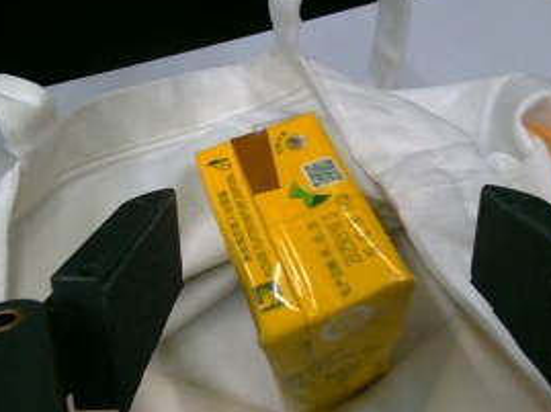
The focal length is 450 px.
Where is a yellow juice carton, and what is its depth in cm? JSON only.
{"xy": [324, 275], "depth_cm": 10.6}
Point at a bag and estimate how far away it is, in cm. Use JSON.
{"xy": [431, 142], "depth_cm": 15.4}
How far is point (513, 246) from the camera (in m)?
0.082
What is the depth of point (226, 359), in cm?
19.8
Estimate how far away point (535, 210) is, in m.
0.082
